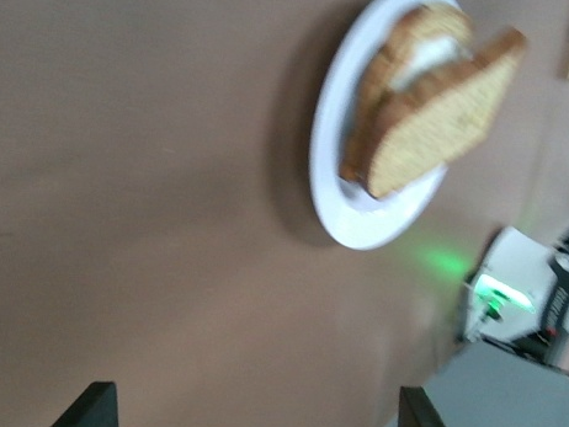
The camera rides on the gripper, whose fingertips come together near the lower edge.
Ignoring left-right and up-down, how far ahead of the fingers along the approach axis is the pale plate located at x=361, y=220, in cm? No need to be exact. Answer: Roughly 26cm
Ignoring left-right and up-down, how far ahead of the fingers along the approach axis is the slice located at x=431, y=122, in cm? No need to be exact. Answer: Roughly 20cm
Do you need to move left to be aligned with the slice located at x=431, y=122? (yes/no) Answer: No
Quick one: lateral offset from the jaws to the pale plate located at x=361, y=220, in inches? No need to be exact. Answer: 3in to the right
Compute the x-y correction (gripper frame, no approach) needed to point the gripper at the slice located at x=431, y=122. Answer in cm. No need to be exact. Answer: 12cm to the right / 13cm up
